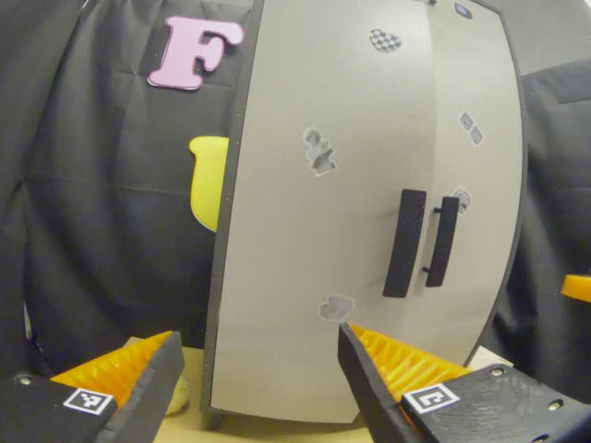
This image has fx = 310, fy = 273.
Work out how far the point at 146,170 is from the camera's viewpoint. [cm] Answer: about 78.3 cm
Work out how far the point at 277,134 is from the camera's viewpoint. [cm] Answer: about 36.0 cm
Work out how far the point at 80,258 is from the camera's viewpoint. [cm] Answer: about 72.3 cm
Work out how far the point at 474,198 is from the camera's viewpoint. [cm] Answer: about 42.6 cm
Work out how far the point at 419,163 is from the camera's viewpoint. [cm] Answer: about 39.3 cm
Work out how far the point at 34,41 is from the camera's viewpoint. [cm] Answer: about 49.3 cm
